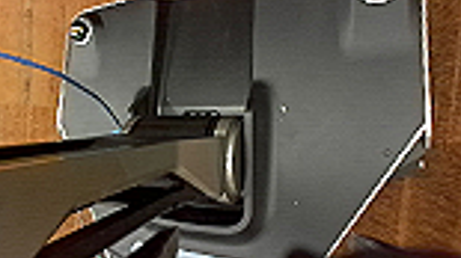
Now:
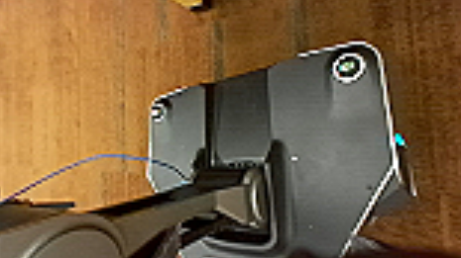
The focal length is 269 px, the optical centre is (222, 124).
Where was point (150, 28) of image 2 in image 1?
out of view
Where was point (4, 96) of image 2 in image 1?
out of view
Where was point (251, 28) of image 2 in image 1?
out of view
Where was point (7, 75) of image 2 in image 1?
out of view
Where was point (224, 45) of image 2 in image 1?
out of view
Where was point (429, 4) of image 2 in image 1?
out of view
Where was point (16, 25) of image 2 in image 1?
out of view
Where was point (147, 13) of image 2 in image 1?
out of view
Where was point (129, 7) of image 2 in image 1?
out of view
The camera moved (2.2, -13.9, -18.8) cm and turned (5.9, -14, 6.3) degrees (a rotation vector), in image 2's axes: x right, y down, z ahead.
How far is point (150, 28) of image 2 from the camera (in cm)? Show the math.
Same point in image 1: out of view, so can't triangulate
Depth ≈ 125.2 cm
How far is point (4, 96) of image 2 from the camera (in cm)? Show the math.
Same point in image 1: out of view, so can't triangulate
Depth ≈ 227.9 cm
